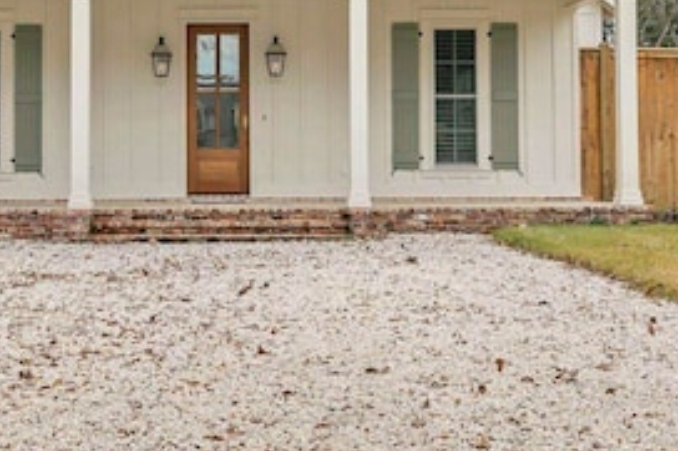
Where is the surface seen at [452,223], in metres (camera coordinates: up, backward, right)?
(0.05, -10.35, 1.20)

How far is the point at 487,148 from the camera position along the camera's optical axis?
38.6ft

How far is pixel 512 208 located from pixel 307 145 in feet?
8.53

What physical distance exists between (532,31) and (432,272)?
5095mm

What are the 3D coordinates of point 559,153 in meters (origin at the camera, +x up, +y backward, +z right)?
(0.92, -11.92, 2.69)

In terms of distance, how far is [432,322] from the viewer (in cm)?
621

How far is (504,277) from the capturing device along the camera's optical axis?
302 inches

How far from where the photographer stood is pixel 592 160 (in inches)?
474

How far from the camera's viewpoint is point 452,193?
11.7 metres

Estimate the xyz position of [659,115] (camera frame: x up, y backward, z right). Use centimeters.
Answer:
(138, -1190, 389)

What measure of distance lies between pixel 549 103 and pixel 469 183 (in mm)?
1410

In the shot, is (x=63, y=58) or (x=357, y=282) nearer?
(x=357, y=282)

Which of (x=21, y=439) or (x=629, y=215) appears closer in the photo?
(x=21, y=439)

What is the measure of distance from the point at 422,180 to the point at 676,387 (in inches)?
270

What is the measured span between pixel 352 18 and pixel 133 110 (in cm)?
299

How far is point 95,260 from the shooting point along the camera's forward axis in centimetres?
843

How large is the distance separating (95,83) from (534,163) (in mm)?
5486

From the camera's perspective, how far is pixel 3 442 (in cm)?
402

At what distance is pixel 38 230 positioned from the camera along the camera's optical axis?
958 centimetres

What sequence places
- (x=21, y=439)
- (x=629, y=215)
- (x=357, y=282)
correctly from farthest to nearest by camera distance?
1. (x=629, y=215)
2. (x=357, y=282)
3. (x=21, y=439)

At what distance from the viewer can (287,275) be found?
7731 mm

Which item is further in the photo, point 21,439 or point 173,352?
point 173,352

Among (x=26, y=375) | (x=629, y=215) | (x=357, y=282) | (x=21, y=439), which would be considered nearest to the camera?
(x=21, y=439)
